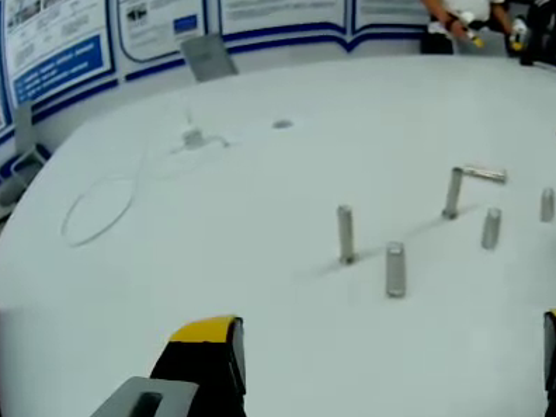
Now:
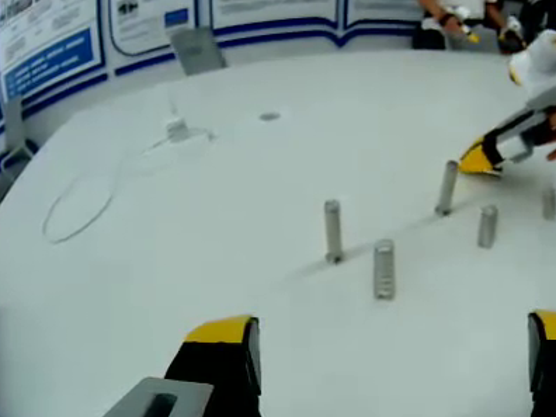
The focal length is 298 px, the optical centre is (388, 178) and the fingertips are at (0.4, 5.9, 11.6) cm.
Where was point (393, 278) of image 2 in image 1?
[404, 278]
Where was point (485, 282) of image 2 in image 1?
[489, 282]
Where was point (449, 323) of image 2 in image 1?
[457, 320]
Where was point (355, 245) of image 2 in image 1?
[367, 247]
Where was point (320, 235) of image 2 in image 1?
[333, 238]
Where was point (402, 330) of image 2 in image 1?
[411, 327]
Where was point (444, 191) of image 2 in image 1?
[450, 195]
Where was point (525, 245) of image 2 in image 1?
[529, 246]
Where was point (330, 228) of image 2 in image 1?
[343, 231]
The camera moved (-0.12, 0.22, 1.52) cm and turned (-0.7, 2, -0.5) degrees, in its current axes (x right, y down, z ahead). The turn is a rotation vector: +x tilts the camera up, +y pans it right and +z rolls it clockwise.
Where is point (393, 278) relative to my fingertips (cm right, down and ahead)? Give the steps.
Match in image 1: (404, 278)
Lens distortion: small
Corrected for the turn = (404, 278) rotated by (0.7, -2, 0.5) degrees = (393, 274)
Parallax in y = 274 − 278 = -4 px, too small to triangulate
Depth ≈ 23.0 cm
Right of the camera ≈ 0.4 cm
Down from the camera ≈ 8.0 cm
From the fingertips = (right, down, depth) − fingertips = (0.4, 8.0, 23.0) − (0.4, 5.9, 11.6) = (0.0, 2.1, 11.4) cm
If I closed now, would that point be between the fingertips? no
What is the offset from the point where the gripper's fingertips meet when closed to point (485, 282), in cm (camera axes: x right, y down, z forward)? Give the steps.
Match in image 1: (489, 282)
Lens distortion: too large to triangulate
Depth ≈ 22.9 cm
Right of the camera ≈ 8.1 cm
Down from the camera ≈ 8.8 cm
From the fingertips = (right, down, depth) − fingertips = (8.1, 8.8, 22.9) − (0.4, 5.9, 11.6) = (7.7, 2.9, 11.3) cm
If I closed now, would that point be between the fingertips? no
